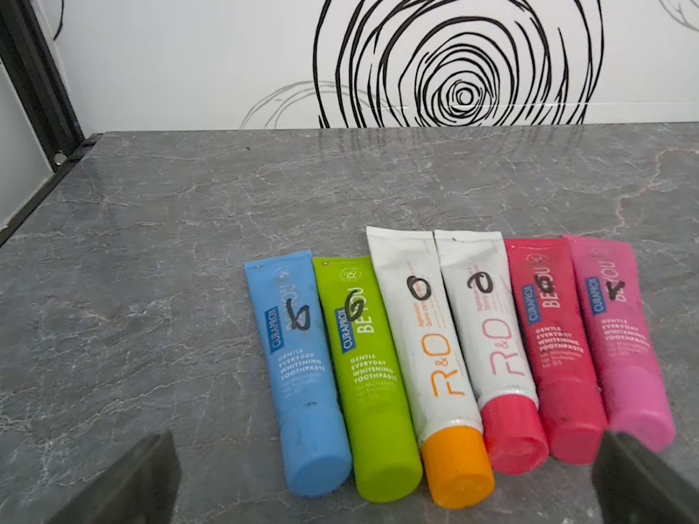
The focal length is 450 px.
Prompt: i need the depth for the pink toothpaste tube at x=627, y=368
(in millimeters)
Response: The pink toothpaste tube at x=627, y=368 is at a depth of 219 mm.

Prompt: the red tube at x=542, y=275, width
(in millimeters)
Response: Measured across, the red tube at x=542, y=275 comes to 30 mm.

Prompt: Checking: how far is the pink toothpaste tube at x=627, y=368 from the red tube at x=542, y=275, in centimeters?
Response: The segment joining the pink toothpaste tube at x=627, y=368 and the red tube at x=542, y=275 has a length of 7.1 cm.

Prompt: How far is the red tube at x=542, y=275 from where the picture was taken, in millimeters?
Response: The estimated depth of the red tube at x=542, y=275 from the camera is 279 mm.

